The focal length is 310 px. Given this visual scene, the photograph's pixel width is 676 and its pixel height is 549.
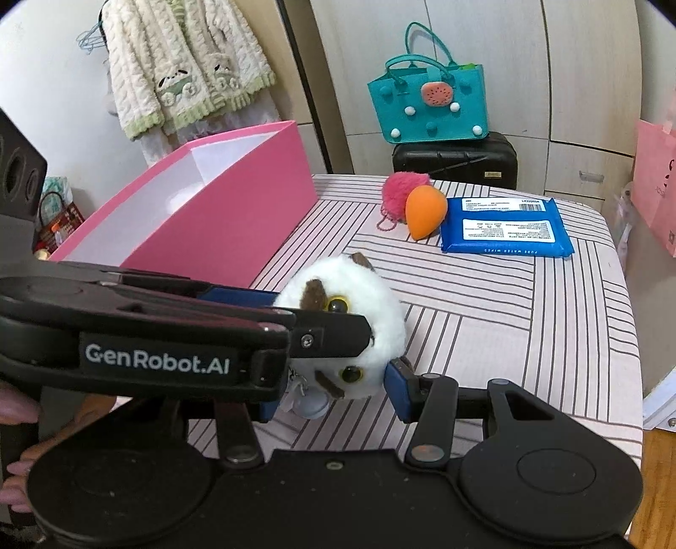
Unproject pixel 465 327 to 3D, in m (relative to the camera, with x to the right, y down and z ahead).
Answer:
(0.098, 0.026, 0.218)

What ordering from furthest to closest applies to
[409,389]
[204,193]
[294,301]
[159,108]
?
[159,108], [204,193], [294,301], [409,389]

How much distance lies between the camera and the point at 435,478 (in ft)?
0.162

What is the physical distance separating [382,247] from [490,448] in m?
0.263

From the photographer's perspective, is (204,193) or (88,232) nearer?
(204,193)

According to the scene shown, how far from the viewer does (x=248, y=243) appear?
29.4 cm

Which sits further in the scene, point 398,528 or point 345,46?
point 345,46

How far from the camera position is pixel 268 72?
0.922 meters

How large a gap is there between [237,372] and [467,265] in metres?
0.241

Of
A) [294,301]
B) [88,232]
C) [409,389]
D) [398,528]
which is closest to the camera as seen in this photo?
[398,528]

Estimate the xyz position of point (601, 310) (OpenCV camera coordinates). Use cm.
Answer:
(22.3, 1.5, 19.1)

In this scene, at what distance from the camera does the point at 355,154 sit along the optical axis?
3.522 ft

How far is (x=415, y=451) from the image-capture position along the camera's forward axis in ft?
0.188

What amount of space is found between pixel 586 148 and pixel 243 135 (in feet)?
3.378

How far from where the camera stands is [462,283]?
25.0cm

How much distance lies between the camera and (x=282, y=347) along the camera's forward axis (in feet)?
0.248

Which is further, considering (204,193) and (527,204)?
(527,204)

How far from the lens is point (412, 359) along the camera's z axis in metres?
0.212

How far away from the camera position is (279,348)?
0.075 metres

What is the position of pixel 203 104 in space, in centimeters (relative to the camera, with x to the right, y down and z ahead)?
(-42.2, -61.1, 82.6)

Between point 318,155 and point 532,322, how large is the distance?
1.231 m

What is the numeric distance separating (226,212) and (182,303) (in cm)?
19.9

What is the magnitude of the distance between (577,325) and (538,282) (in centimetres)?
5.3
